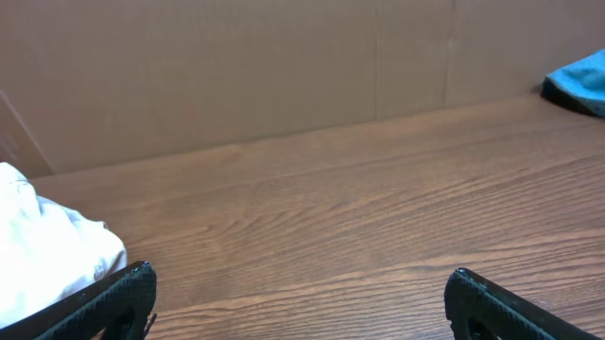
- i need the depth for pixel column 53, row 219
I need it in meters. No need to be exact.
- Around 0.30 meters.
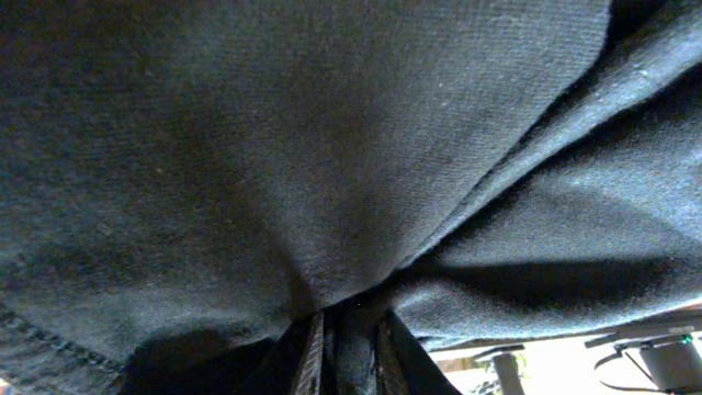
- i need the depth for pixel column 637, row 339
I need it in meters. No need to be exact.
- Around 0.47 meters.
